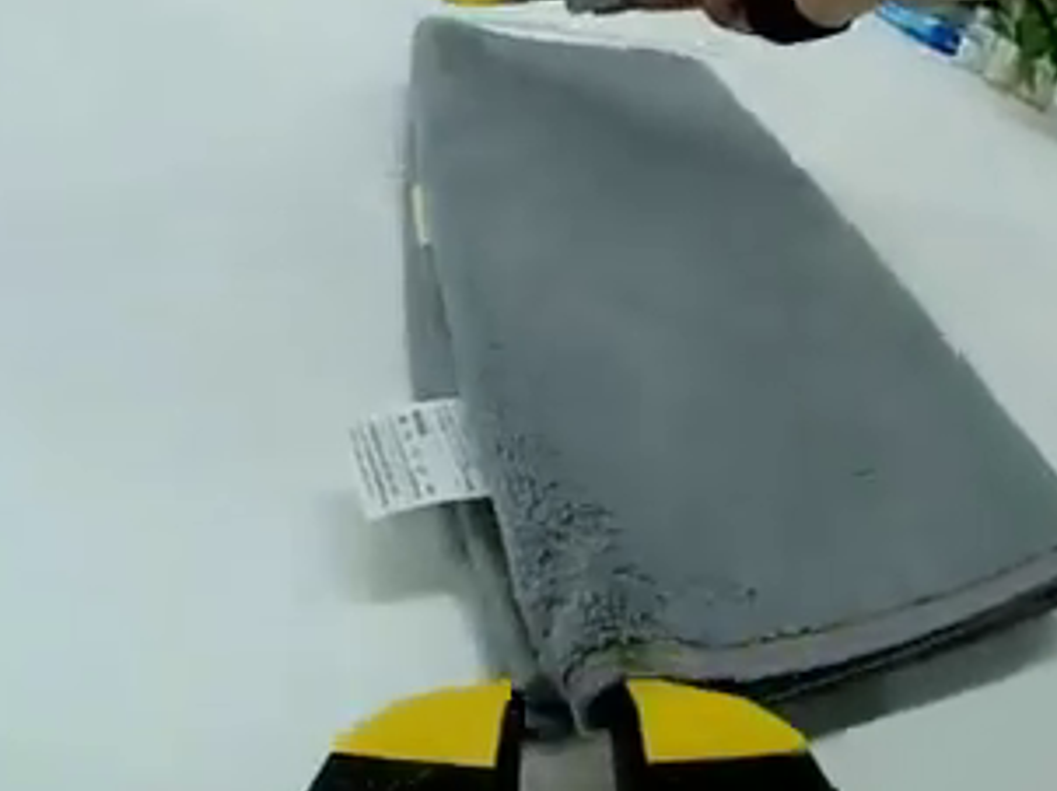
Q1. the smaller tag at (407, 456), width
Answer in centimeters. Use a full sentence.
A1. To grasp the smaller tag at (407, 456), the gripper must open about 2.7 centimeters.

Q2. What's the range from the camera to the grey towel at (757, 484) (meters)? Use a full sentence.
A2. The distance between the lens and the grey towel at (757, 484) is 0.156 meters.

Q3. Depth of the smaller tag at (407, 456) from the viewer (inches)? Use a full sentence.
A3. The range from the camera to the smaller tag at (407, 456) is 6.2 inches.

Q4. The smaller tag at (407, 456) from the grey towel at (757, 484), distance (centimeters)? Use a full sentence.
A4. The actual distance between the smaller tag at (407, 456) and the grey towel at (757, 484) is close to 7.6 centimeters.

